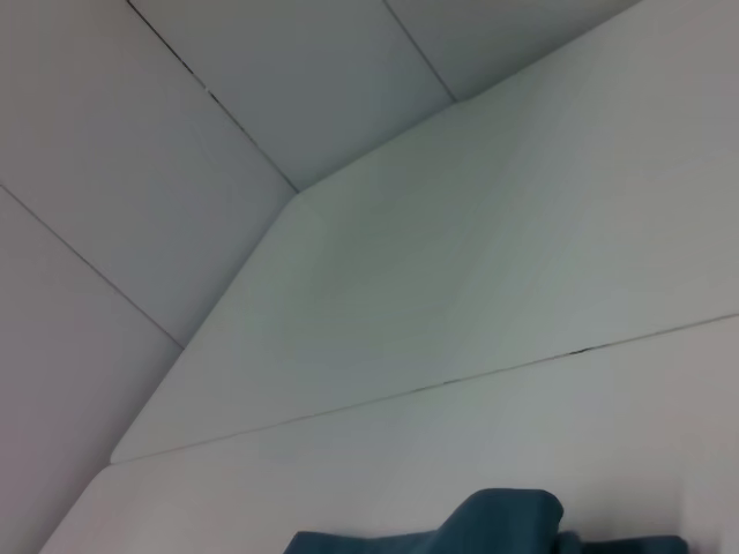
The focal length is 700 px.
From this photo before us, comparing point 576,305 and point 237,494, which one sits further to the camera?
point 237,494

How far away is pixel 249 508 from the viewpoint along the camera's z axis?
0.60m

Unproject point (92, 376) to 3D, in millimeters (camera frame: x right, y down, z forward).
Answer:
(-404, 139, 1005)

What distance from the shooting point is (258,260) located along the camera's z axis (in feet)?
3.82

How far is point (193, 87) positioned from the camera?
1.20 metres

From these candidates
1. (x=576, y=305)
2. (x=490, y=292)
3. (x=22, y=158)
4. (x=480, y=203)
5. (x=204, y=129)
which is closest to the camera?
(x=576, y=305)

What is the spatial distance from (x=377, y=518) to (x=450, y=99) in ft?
2.34

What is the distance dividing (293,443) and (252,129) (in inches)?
29.82

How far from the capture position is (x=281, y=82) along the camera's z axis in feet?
3.75

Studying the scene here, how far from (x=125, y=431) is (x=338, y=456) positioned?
0.57 meters

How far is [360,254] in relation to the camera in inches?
33.86

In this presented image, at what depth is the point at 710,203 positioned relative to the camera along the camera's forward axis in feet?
1.59

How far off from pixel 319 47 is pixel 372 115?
13.1 centimetres

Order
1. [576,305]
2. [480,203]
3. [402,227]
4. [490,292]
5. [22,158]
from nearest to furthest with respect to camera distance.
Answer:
[576,305] → [490,292] → [480,203] → [402,227] → [22,158]

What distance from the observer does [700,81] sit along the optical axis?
0.61 m

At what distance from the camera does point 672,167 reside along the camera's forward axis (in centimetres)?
54.7

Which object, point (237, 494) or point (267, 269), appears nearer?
point (237, 494)

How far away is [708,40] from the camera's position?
2.162 ft

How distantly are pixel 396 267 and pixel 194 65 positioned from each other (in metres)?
0.65

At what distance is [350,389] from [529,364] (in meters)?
0.20

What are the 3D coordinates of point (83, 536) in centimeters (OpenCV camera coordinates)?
(-33.6, 29.5, 81.1)

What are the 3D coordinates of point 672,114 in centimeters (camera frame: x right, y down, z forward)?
(25.4, -14.2, 60.6)

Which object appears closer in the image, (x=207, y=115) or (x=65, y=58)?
(x=65, y=58)
